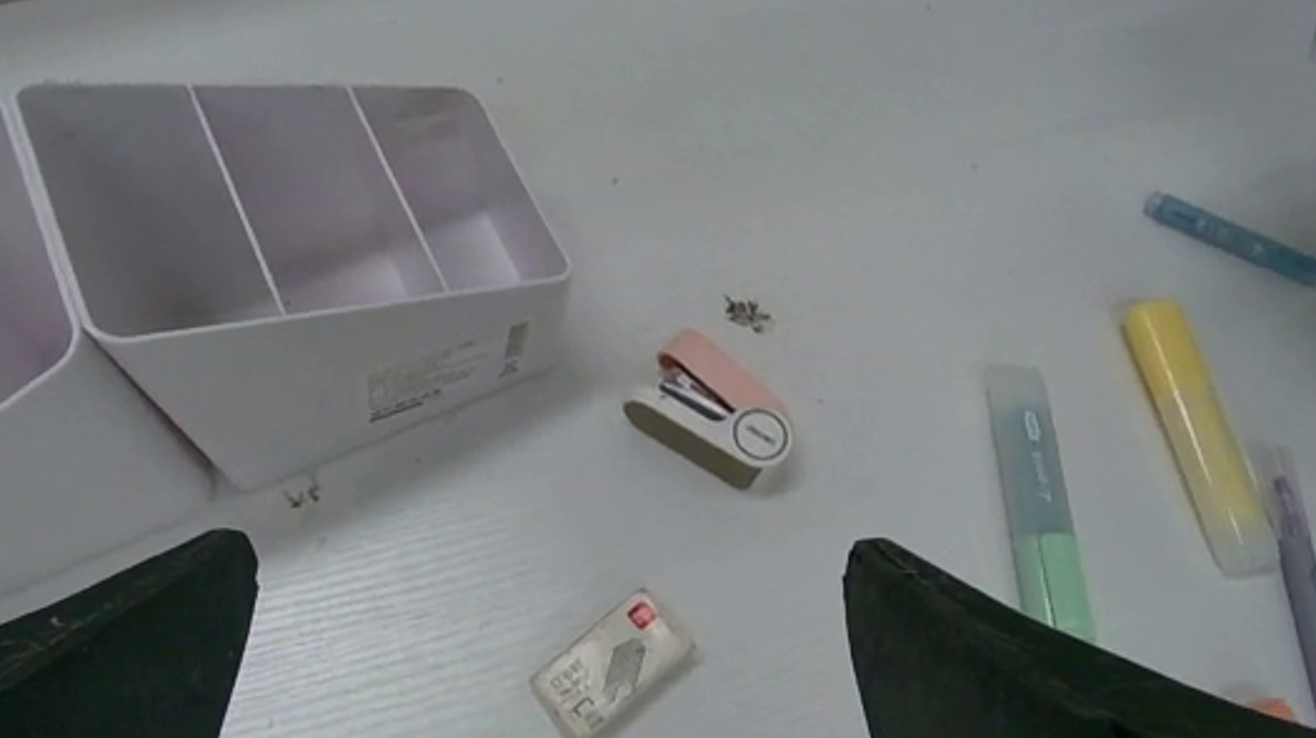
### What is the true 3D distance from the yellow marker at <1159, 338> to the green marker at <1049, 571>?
Estimated: 12.0 cm.

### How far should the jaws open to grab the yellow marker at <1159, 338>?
Something like 2.5 cm.

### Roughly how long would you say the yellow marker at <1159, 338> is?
Maybe 11.7 cm.

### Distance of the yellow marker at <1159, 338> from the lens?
Its depth is about 40.8 cm.

